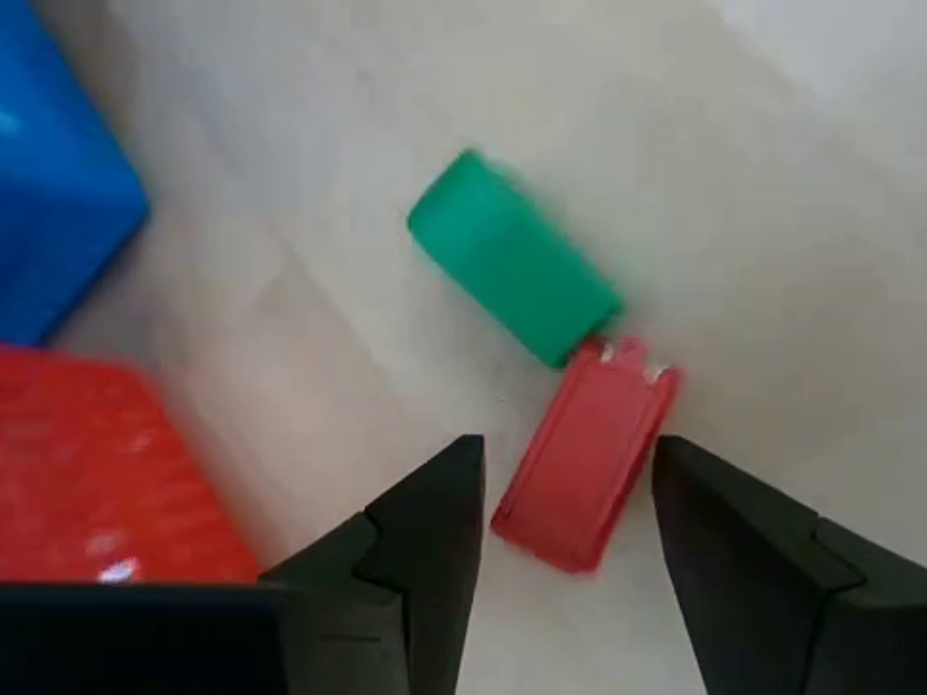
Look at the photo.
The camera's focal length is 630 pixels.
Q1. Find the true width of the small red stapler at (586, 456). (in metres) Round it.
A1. Approximately 0.02m

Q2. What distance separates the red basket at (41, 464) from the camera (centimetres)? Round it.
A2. Approximately 11cm

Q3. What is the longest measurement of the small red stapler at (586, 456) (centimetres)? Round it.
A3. Approximately 4cm

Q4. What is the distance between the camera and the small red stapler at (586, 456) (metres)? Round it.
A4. Approximately 0.10m

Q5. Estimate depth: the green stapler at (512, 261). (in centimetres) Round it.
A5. Approximately 10cm

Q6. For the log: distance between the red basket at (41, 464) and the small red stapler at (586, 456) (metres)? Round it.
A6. Approximately 0.10m

